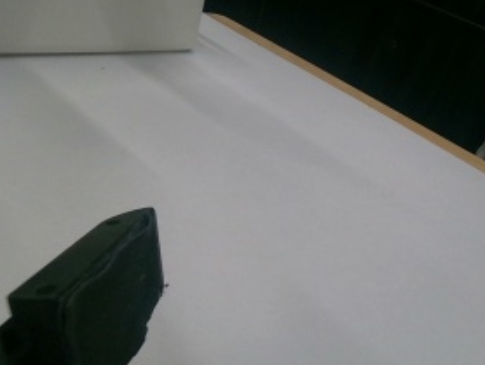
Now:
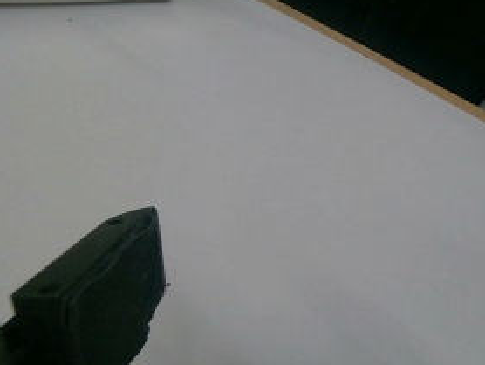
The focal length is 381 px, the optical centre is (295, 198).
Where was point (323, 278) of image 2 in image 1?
[327, 312]
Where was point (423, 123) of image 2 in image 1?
[421, 169]
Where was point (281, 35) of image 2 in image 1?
[290, 84]
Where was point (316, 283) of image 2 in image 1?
[320, 316]
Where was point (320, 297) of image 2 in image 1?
[323, 329]
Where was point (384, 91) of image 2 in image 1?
[385, 138]
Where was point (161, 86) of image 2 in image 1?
[181, 129]
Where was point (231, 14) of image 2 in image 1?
[244, 64]
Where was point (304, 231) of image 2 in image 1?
[310, 267]
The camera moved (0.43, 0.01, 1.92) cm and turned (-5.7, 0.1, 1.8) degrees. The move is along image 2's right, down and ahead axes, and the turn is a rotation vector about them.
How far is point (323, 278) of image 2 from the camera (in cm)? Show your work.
Match in image 1: (327, 312)
Lens distortion: small
Without the rotation = (327, 312) rotated by (5.7, -0.1, -1.8) degrees = (328, 271)
Disparity in y = 271 - 278 = -7 px, too small to triangulate
Depth by eye ≈ 18.9 cm
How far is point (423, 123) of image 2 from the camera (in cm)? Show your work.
Match in image 1: (421, 169)
Lens distortion: small
Without the rotation = (421, 169) rotated by (5.7, -0.1, -1.8) degrees = (420, 126)
Disparity in x = 420 - 423 = -3 px, too small to triangulate
Depth by eye ≈ 35.7 cm
